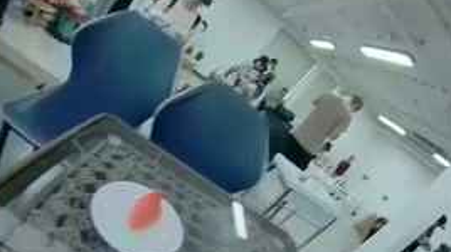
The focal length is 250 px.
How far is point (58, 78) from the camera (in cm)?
207.3
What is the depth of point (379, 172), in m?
5.148
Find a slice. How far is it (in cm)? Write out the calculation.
Pixel: (142, 209)
Endpoints: (128, 223), (163, 199)
Size in pixels = sqrt((163 - 128)^2 + (223 - 199)^2) = 42 px
Physical size ≈ 6.5 cm
Distance = focal length * physical size / size in pixels = 250 * 6.5 / 42 = 38.7 cm
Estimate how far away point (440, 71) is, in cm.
263.0
